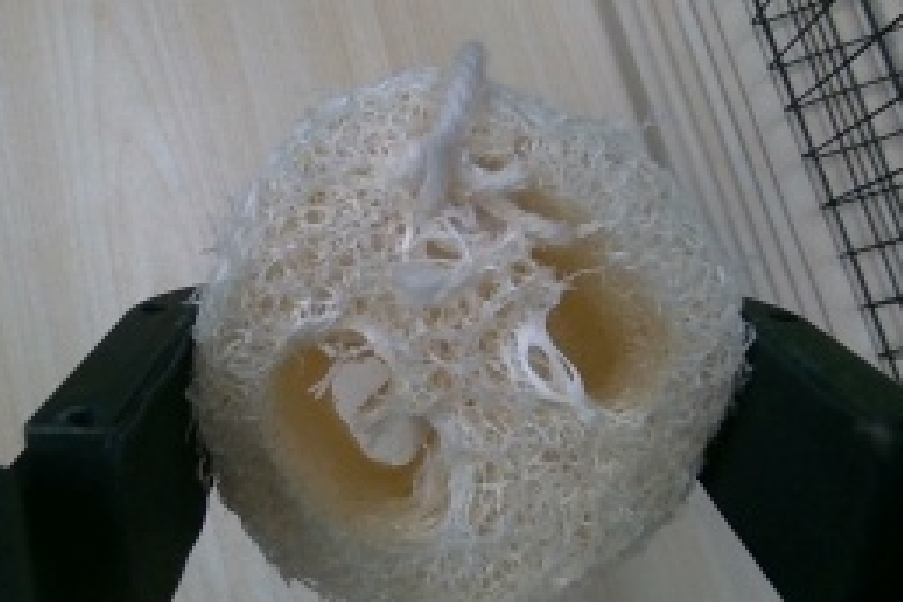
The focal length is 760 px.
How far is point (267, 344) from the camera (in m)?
0.07
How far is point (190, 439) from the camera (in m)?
0.08
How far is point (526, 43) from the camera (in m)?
0.21
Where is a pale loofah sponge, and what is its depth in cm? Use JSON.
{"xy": [470, 341], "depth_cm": 6.9}
